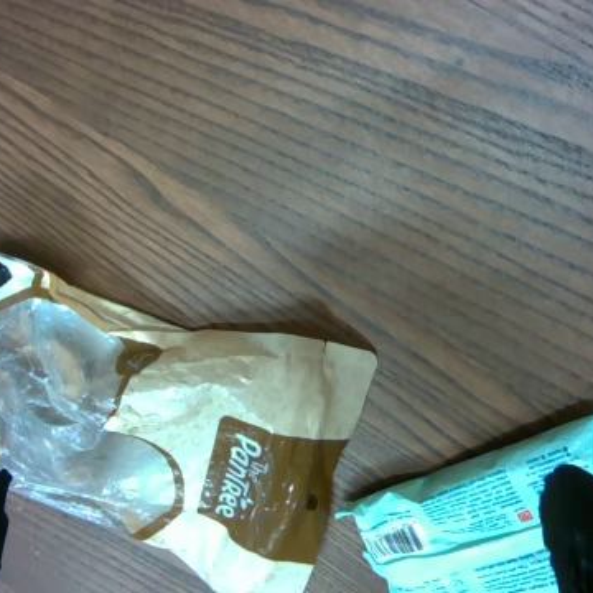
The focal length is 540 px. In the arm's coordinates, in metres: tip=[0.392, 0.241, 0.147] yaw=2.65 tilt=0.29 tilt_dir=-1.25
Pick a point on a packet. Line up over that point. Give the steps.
Packet: at (165, 429)
Where the gripper would land: (361, 296)
Error right in the picture: about -0.084 m
Error up in the picture: about -0.060 m
Picture right, in the arm's axes = (cos(yaw), sin(yaw)) = (cos(2.65), sin(2.65)) = (-0.882, 0.472)
Picture up, in the arm's axes = (-sin(yaw), cos(yaw)) = (-0.472, -0.882)
Move = error right * picture right + error up * picture up = -0.084 * (-0.882, 0.472) + (-0.060) * (-0.472, -0.882) = (0.102, 0.013) m
Target = tip + move = (0.392, 0.241) + (0.102, 0.013) = (0.494, 0.254) m
Distance to move = sqrt(0.102^2 + 0.013^2) = 0.103 m
Lined up before the move (within 0.02 m)? 0.103 >= 0.02, so no
